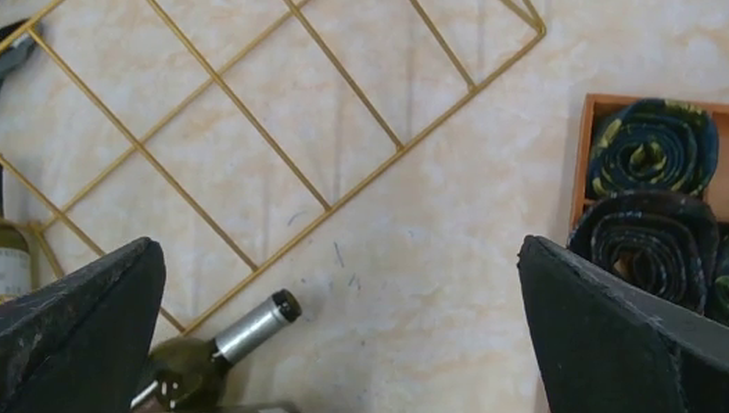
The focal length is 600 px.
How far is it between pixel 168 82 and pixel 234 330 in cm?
29.2

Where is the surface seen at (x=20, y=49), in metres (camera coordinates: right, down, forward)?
(-0.401, -0.183, 0.676)

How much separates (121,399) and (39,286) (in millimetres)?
553

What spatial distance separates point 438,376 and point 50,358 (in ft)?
1.400

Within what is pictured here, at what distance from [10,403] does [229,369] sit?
426mm

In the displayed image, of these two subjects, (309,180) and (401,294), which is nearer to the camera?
(401,294)

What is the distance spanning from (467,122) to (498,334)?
0.609 ft

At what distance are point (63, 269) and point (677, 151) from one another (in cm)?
56.8

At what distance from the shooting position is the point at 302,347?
0.522 metres

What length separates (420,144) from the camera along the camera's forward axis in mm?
545

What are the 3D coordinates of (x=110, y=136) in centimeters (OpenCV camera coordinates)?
(-27.2, -7.5, 63.1)

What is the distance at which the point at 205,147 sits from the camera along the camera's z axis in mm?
599

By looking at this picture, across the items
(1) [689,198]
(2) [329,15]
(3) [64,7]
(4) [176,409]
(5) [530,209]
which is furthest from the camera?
(3) [64,7]

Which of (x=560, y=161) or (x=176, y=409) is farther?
(x=560, y=161)

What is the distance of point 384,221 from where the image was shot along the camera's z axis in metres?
0.534

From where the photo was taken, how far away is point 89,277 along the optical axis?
0.359 feet

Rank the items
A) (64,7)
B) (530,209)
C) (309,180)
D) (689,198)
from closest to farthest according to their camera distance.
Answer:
(689,198), (530,209), (309,180), (64,7)

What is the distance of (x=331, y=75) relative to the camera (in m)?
0.586

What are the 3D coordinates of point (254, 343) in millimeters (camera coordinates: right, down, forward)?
(-88, 108, 485)

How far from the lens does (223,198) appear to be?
57.9cm

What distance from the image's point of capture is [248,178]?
57.7cm

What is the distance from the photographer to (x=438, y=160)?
53.7cm

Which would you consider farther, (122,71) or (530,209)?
(122,71)
